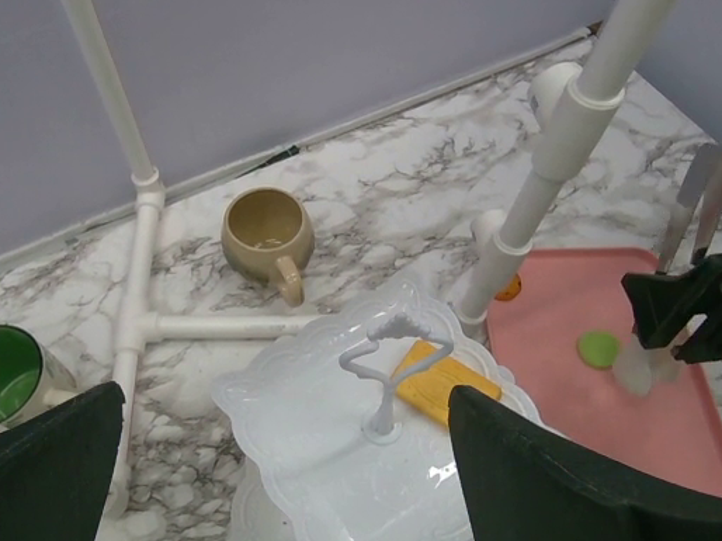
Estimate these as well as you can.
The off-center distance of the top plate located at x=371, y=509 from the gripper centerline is thirty-nine millimetres right.
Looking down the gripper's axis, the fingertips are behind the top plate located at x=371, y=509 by thirty millimetres.
